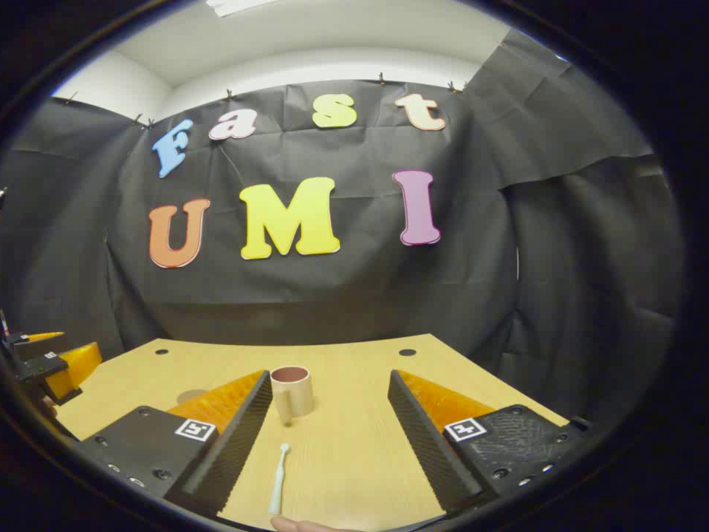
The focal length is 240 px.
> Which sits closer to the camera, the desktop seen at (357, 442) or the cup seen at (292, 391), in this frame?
The desktop.
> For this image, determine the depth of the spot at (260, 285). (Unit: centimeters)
About 75.7 centimeters.
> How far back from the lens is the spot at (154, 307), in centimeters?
About 70.4 centimeters.
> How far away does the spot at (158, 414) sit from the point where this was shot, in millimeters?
About 53 millimeters.
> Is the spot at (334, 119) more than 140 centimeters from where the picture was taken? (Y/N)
N.
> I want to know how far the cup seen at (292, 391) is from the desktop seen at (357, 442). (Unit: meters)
About 0.153 meters.
